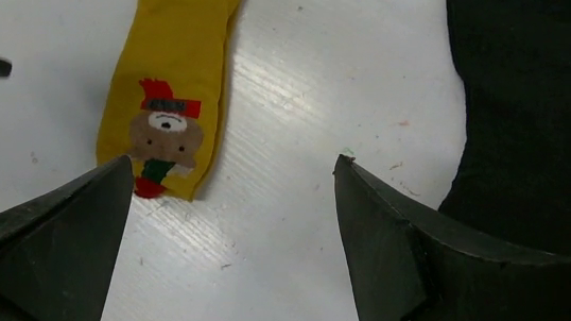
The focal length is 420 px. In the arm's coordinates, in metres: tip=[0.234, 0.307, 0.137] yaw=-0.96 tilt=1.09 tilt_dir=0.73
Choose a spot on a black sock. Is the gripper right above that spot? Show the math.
Black sock: at (514, 45)
Where the gripper would land: (282, 184)
Error right in the picture: about 0.144 m
Error up in the picture: about 0.082 m
Picture right, in the arm's axes = (cos(yaw), sin(yaw)) = (cos(-0.96), sin(-0.96)) = (0.574, -0.819)
Picture up, in the arm's axes = (-sin(yaw), cos(yaw)) = (0.819, 0.574)
Move = error right * picture right + error up * picture up = 0.144 * (0.574, -0.819) + 0.082 * (0.819, 0.574) = (0.150, -0.071) m
New position = tip + move = (0.234, 0.307) + (0.150, -0.071) = (0.384, 0.236) m
Distance to move = sqrt(0.150^2 + (-0.071)^2) = 0.166 m
Lined up (within 0.02 m)? 0.166 >= 0.02, so no
